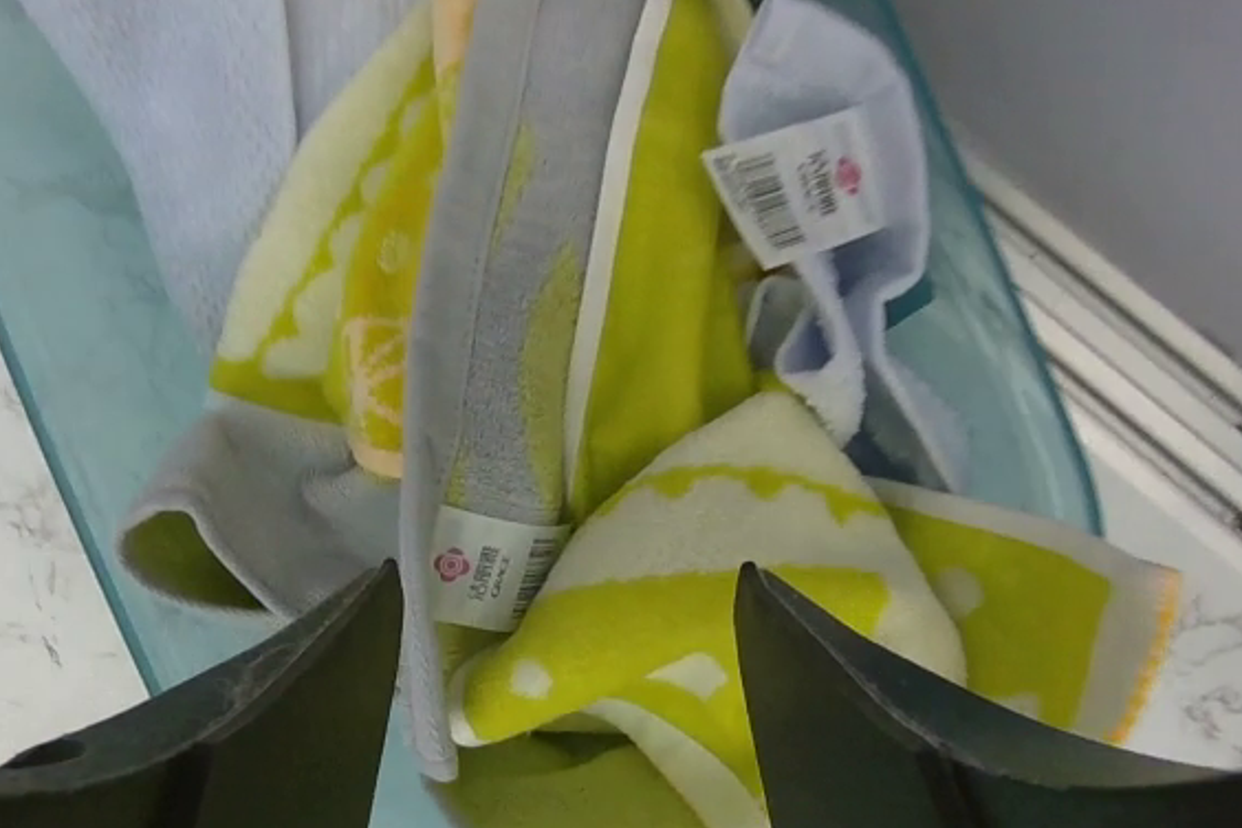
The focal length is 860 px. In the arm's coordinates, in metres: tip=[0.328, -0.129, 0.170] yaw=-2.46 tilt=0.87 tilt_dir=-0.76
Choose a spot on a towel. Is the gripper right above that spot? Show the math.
Towel: at (166, 31)
Spot straight below the gripper: (602, 554)
Offset right in the picture ≈ -0.134 m
Offset up in the picture ≈ 0.151 m
Picture right, in the arm's axes = (cos(yaw), sin(yaw)) = (cos(-2.46), sin(-2.46)) = (-0.777, -0.630)
Picture up, in the arm's axes = (-sin(yaw), cos(yaw)) = (0.630, -0.777)
Move = offset right * picture right + offset up * picture up = -0.134 * (-0.777, -0.630) + 0.151 * (0.630, -0.777) = (0.199, -0.033) m
Goal = tip + move = (0.328, -0.129) + (0.199, -0.033) = (0.527, -0.162) m
Distance to move = sqrt(0.199^2 + (-0.033)^2) = 0.202 m
Lined up (within 0.02 m)? 0.202 >= 0.02, so no
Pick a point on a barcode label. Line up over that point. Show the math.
Barcode label: at (796, 190)
Spot straight below the gripper: (602, 554)
Offset right in the picture ≈ 0.045 m
Offset up in the picture ≈ 0.086 m
Picture right, in the arm's axes = (cos(yaw), sin(yaw)) = (cos(-2.46), sin(-2.46)) = (-0.777, -0.630)
Picture up, in the arm's axes = (-sin(yaw), cos(yaw)) = (0.630, -0.777)
Move = offset right * picture right + offset up * picture up = 0.045 * (-0.777, -0.630) + 0.086 * (0.630, -0.777) = (0.019, -0.095) m
Goal = tip + move = (0.328, -0.129) + (0.019, -0.095) = (0.347, -0.224) m
Distance to move = sqrt(0.019^2 + (-0.095)^2) = 0.097 m
Already lined up (within 0.02 m)? 0.097 >= 0.02, so no
